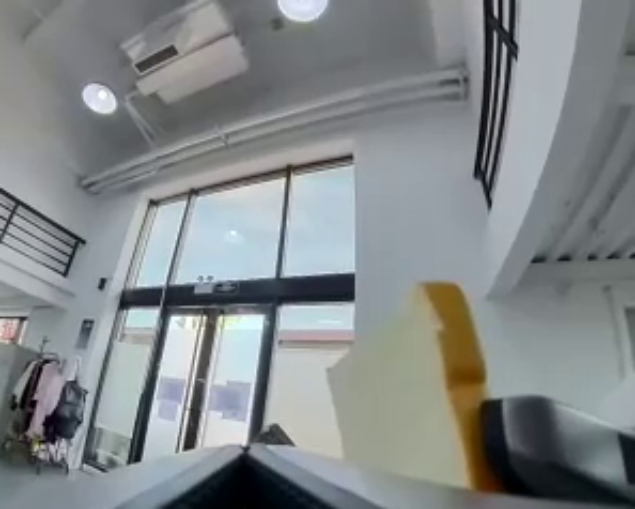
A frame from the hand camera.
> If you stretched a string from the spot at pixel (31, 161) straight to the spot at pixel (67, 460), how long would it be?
~4.783 m
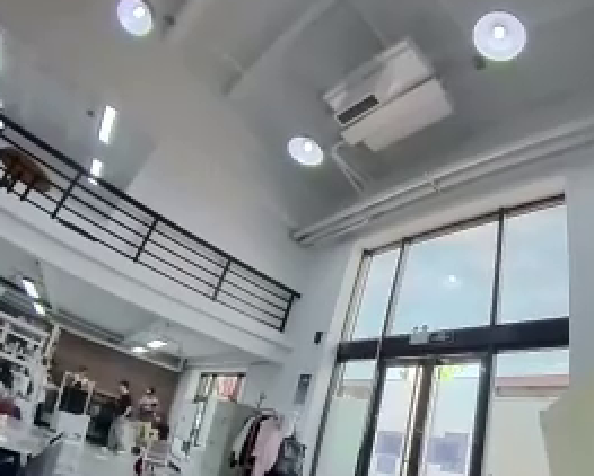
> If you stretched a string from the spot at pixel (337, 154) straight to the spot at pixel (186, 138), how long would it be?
~2.624 m
